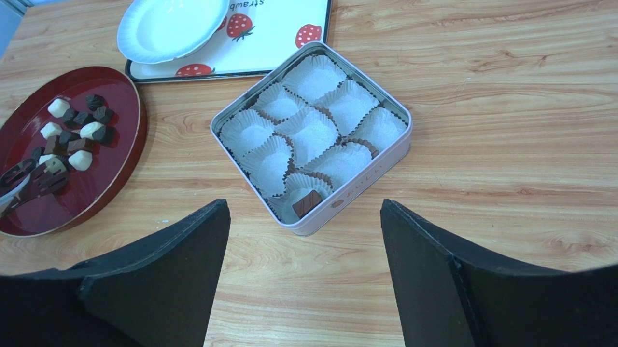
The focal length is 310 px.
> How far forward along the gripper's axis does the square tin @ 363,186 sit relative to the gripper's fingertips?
13.0 cm
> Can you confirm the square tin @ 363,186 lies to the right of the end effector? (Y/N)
Y
